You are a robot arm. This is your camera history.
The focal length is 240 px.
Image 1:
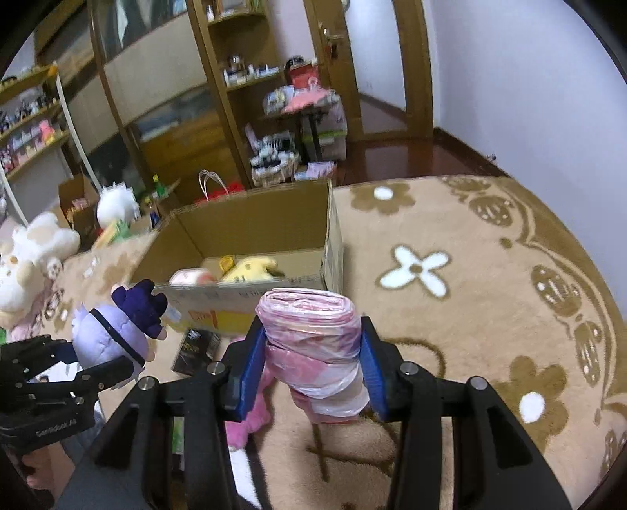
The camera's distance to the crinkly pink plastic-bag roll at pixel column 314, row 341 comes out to 104 mm.
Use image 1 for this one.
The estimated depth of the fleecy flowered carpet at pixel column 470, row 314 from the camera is 224 mm.
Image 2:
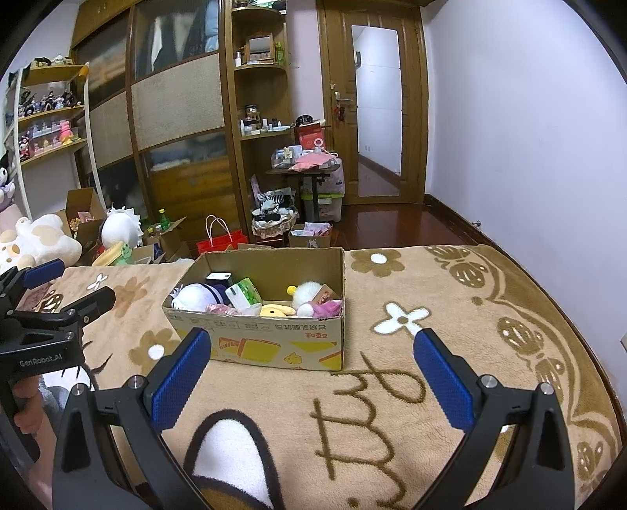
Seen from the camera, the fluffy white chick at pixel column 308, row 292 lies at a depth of 367 mm.
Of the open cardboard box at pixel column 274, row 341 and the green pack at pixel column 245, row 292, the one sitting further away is the green pack.
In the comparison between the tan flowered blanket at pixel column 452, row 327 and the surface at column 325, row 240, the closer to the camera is the tan flowered blanket at pixel column 452, row 327.
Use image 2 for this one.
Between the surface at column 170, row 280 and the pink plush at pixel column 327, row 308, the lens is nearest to the pink plush at pixel column 327, row 308.
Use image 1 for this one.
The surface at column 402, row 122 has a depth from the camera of 1741 mm.
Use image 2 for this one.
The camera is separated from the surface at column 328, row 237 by 1372 mm.
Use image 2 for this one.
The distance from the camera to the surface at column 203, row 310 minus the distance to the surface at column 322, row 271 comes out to -92 mm.
